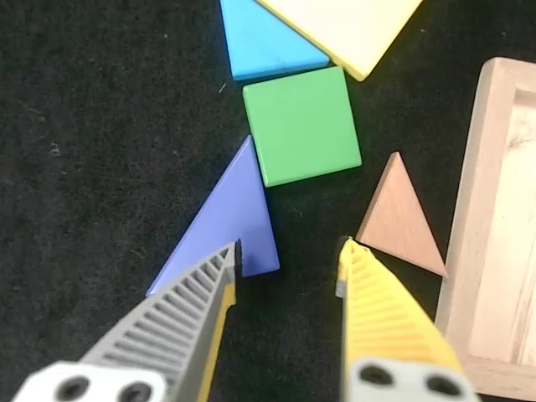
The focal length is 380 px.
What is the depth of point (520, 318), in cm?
14.3
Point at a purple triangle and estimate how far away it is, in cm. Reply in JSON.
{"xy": [225, 222], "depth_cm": 13.1}
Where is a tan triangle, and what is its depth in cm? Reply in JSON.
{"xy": [397, 222], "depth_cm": 13.5}
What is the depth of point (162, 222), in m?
0.140
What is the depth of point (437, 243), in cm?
14.3
